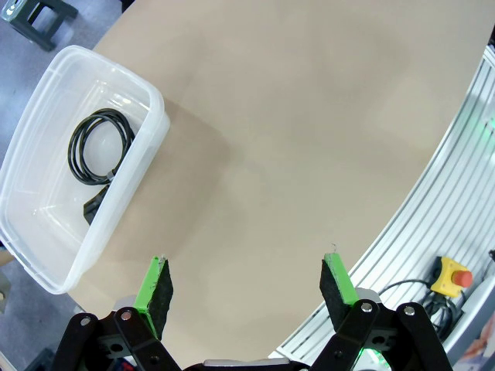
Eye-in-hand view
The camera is 41.8 cm above the tabletop.
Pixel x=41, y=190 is 2.5 cm above the tabletop.
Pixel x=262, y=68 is 0.0 cm above the tabletop.
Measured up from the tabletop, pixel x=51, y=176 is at 1.9 cm.
